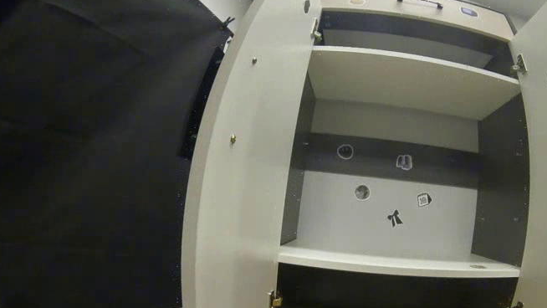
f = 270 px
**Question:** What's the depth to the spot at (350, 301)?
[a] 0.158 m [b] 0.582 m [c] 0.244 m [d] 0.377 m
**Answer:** b

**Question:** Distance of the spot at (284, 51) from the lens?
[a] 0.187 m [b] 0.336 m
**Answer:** b

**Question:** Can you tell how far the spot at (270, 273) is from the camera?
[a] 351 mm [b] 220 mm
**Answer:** a

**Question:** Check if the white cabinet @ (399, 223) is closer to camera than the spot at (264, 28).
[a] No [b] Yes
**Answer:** a

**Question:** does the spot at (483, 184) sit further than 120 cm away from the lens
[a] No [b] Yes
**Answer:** a

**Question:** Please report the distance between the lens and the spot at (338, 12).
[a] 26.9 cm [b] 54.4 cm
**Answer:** b

